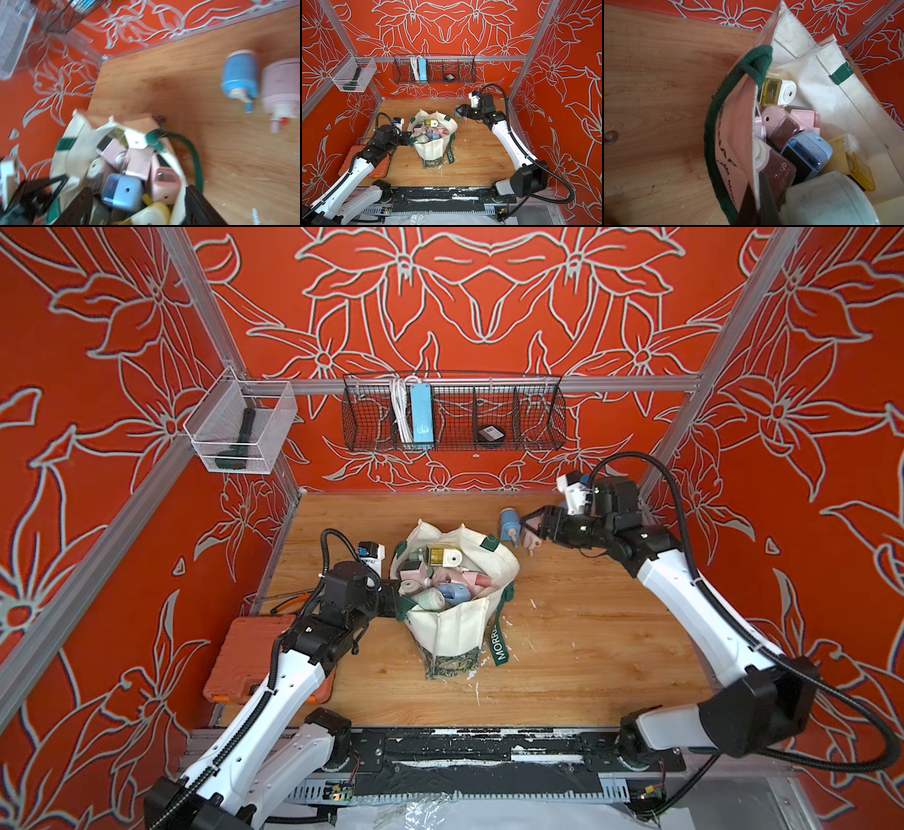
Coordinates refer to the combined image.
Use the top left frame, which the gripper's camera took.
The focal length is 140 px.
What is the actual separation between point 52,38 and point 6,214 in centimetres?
69.1

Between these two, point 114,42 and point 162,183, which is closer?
point 162,183

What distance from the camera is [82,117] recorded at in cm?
28.9

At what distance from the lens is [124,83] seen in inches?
24.95

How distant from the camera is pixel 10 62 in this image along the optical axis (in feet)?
1.616

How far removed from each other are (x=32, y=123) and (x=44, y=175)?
24.7cm

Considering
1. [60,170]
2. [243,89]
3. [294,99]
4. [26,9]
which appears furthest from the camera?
[26,9]

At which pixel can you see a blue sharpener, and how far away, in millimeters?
[240, 75], 271 millimeters

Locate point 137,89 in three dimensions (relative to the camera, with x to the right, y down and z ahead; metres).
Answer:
(-0.054, -0.085, 0.568)

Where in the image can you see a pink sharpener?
[286, 83]

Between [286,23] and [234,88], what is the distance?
196 millimetres

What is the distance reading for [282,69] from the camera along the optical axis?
0.236 meters

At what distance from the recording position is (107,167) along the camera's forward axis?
0.366 meters

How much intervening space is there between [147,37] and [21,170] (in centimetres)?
77.1

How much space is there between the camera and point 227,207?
11.63 inches

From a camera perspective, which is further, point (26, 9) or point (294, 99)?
point (26, 9)

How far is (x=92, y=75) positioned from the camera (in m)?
0.828

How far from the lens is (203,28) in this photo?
1.515 ft

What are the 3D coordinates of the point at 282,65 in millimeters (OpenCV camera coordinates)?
(205, -69, 238)
